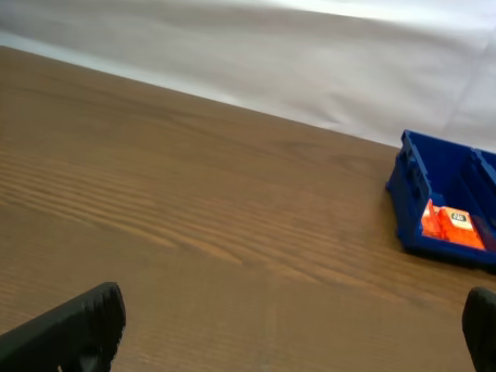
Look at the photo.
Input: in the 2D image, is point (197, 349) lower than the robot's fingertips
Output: Yes.
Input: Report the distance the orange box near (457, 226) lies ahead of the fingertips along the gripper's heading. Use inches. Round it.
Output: In the pointing direction, the distance still to close between the jaws and the orange box near (457, 226) is 10 in.
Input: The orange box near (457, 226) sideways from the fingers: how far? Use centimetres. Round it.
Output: Lining my fingers up with the orange box near (457, 226) takes a sideways move of 17 cm to the right.
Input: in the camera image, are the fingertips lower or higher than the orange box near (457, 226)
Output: In the camera image, the fingertips appear lower than the orange box near (457, 226).
